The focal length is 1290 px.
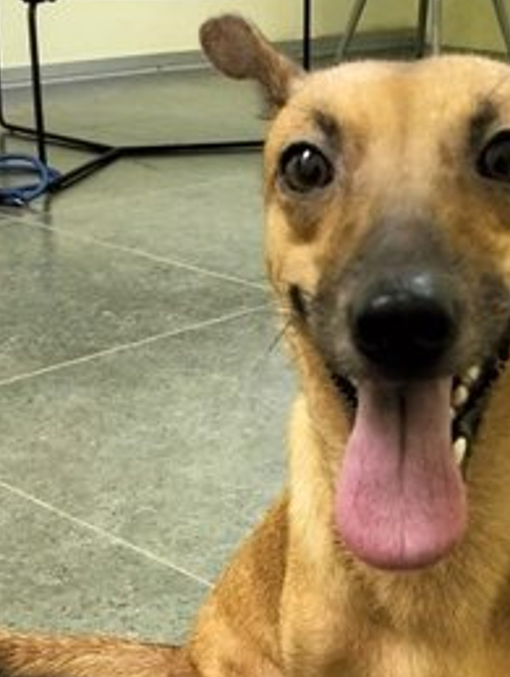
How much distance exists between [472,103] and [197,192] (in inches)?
122

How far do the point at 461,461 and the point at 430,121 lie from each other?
284 mm

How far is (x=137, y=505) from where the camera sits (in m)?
2.08

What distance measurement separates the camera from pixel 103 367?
2.67m

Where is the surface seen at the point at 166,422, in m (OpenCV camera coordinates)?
(-0.16, 0.16, 2.40)

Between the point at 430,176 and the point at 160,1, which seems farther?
the point at 160,1

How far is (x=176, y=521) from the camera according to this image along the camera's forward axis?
2.02 metres

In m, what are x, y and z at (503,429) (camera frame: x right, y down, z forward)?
(0.20, 0.08, 1.05)

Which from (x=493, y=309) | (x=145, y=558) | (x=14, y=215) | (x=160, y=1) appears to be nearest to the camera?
(x=493, y=309)

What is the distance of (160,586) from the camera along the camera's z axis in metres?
1.83

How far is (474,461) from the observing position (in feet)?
3.45

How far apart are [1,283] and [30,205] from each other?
807 mm

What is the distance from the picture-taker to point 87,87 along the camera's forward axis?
242 inches

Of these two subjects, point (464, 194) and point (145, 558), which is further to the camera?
point (145, 558)

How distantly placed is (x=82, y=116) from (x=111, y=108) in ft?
0.79

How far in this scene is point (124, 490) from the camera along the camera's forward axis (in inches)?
83.8

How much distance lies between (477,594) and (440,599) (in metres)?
0.03

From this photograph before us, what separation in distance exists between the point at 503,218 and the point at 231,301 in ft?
6.72

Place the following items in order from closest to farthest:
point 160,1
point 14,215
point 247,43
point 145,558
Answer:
point 247,43, point 145,558, point 14,215, point 160,1

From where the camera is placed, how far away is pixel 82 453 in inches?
89.3

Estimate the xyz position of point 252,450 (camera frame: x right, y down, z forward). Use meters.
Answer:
(0.00, 0.20, 2.27)

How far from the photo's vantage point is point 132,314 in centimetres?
299

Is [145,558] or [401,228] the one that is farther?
[145,558]
